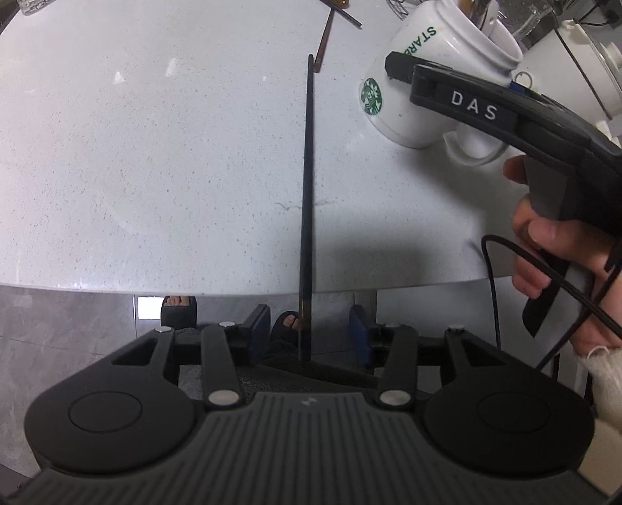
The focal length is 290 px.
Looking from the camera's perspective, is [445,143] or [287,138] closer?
[287,138]

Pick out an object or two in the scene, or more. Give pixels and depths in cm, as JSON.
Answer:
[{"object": "mug", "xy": [406, 117], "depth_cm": 19.4}, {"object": "counter", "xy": [156, 155], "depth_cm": 17.1}, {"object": "black chopstick", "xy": [307, 202], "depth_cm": 19.3}]

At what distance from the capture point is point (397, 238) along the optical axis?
0.211 m

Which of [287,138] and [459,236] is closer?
[287,138]

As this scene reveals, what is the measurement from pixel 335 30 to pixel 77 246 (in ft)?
0.988

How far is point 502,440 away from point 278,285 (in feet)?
0.501

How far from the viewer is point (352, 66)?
0.772 ft

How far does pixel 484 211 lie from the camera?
248 mm

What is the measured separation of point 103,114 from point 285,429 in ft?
0.765

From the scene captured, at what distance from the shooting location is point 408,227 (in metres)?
0.216

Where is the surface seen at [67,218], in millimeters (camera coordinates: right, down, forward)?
(-163, -18, 144)

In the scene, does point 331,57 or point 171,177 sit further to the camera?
point 331,57

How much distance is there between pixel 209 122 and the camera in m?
0.186

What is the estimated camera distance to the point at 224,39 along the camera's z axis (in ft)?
0.669

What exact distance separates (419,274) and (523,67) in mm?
415

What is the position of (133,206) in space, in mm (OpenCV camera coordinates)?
(-113, -25, 161)

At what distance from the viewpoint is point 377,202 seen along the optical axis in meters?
0.212

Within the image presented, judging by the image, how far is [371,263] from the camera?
0.658 feet
